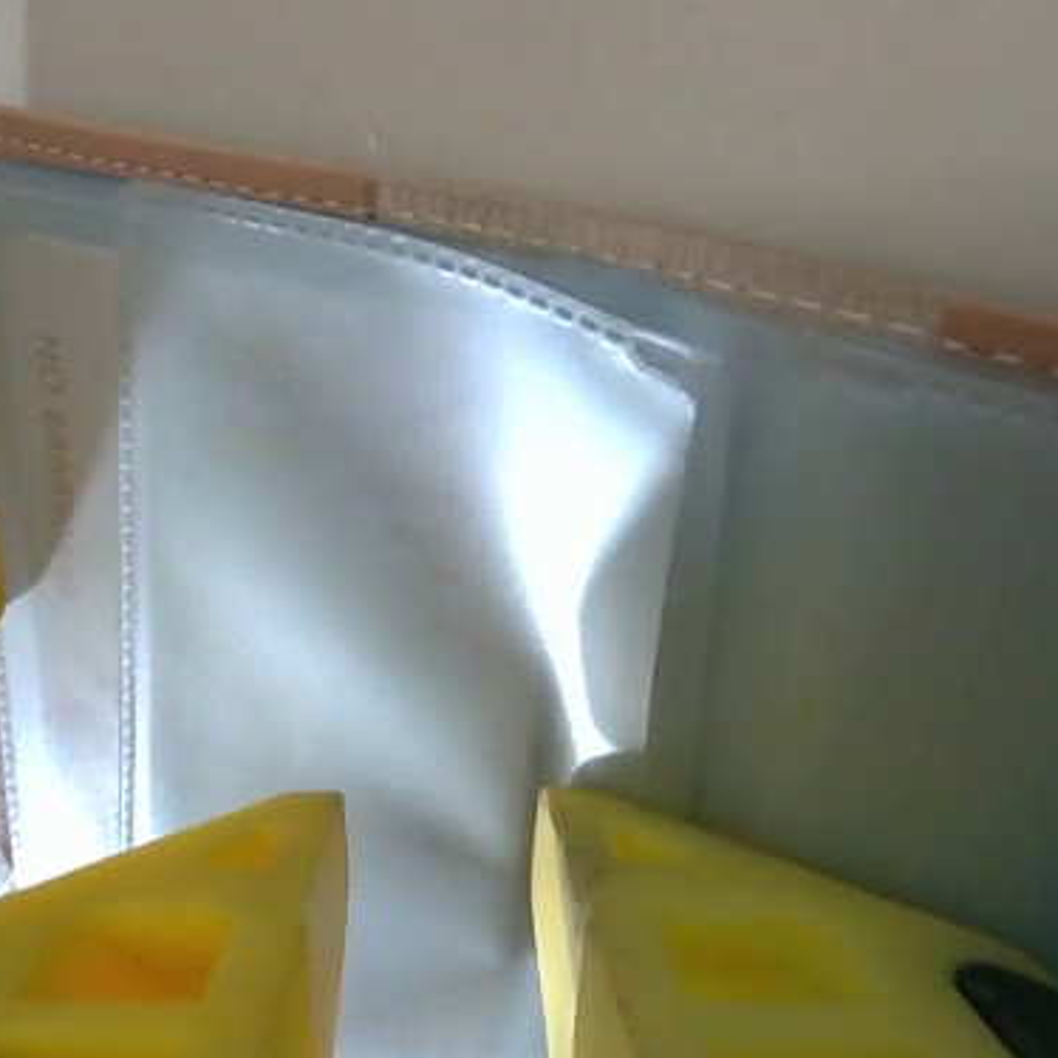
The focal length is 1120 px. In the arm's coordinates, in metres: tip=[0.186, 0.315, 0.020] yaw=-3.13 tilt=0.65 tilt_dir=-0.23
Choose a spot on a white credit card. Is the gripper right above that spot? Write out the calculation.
White credit card: pixel (60, 408)
Going straight down, the gripper lands at: (471, 825)
Gap right in the picture: about -0.050 m
Gap up in the picture: about 0.030 m
Picture right, in the arm's axes = (cos(yaw), sin(yaw)) = (cos(-3.13), sin(-3.13)) = (-1.000, -0.012)
Picture up, in the arm's axes = (-sin(yaw), cos(yaw)) = (0.012, -1.000)
Move = gap right * picture right + gap up * picture up = -0.050 * (-1.000, -0.012) + 0.030 * (0.012, -1.000) = (0.050, -0.029) m
New position = tip + move = (0.186, 0.315) + (0.050, -0.029) = (0.236, 0.286) m
Length of the move = sqrt(0.050^2 + (-0.029)^2) = 0.058 m
Lined up (within 0.02 m)? 0.058 >= 0.02, so no
